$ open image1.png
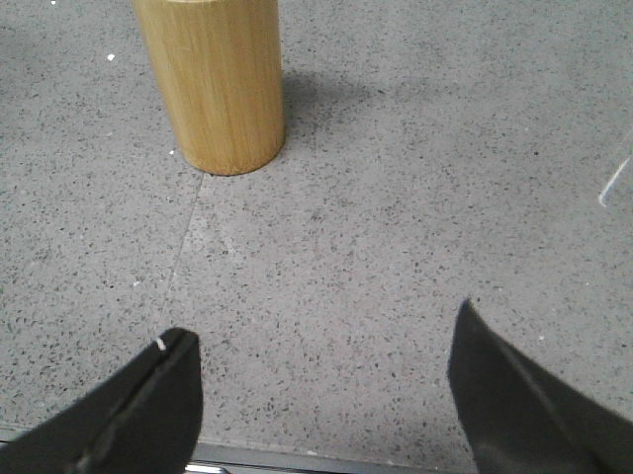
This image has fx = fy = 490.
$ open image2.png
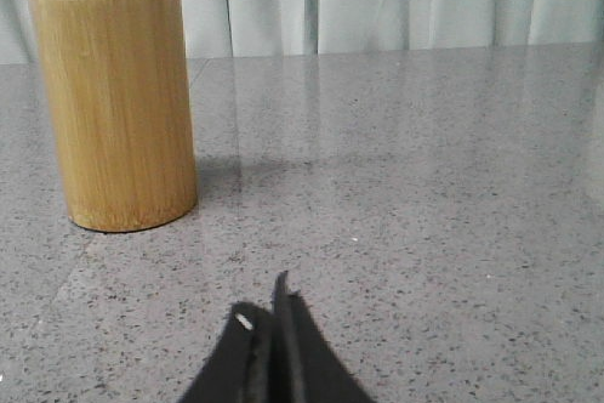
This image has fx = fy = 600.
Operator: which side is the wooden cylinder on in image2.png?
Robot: Left
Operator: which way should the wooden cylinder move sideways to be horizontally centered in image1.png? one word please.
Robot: Right
